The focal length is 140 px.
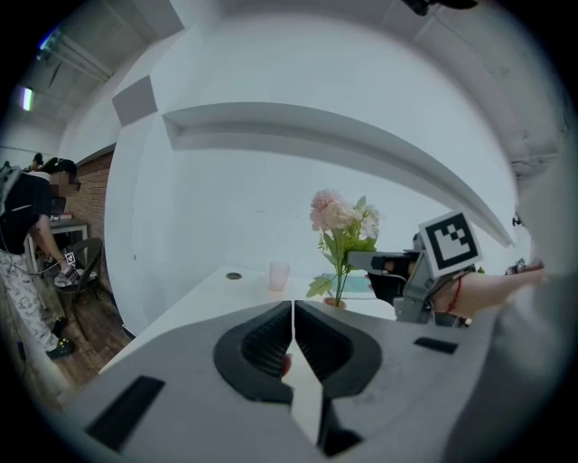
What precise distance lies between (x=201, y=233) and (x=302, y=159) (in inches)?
24.84

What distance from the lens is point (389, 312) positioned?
0.397 m

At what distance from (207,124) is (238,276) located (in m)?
0.828

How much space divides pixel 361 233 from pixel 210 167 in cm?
73.4

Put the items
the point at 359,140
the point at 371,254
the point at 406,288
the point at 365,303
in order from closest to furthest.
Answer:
the point at 406,288 → the point at 371,254 → the point at 365,303 → the point at 359,140

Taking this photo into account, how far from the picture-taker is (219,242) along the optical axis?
64.1 centimetres

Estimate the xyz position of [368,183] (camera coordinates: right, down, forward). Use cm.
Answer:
(39.7, -24.6, 62.2)

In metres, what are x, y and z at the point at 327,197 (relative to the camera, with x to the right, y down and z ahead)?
(0.061, -0.056, 0.217)

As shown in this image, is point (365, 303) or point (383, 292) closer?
point (383, 292)

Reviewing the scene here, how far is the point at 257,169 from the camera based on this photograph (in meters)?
0.610

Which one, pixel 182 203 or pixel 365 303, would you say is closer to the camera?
pixel 365 303

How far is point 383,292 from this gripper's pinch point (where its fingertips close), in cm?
17.5

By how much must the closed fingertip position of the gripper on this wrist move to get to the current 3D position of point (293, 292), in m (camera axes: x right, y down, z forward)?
(0.006, 0.186, 0.394)

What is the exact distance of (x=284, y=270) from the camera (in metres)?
0.488

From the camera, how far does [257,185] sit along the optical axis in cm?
61.8

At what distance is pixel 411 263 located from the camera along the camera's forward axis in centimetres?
13.6

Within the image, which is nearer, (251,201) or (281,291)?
(281,291)

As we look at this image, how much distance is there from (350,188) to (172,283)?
3.802ft

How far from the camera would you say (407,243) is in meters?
0.656

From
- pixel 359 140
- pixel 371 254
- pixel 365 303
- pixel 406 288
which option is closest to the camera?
pixel 406 288

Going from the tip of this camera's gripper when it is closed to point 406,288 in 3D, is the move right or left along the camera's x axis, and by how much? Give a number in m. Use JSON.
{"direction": "right", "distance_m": 0.125}

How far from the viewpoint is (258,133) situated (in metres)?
0.591

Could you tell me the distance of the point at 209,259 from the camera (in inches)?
25.52

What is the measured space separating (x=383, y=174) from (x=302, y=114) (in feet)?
1.665

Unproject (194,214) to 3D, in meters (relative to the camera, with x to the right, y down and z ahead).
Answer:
(-0.500, -0.086, 0.625)

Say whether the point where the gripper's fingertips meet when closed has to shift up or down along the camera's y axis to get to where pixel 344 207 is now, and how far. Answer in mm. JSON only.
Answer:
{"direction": "up", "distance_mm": 89}

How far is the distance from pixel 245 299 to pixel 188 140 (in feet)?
2.883
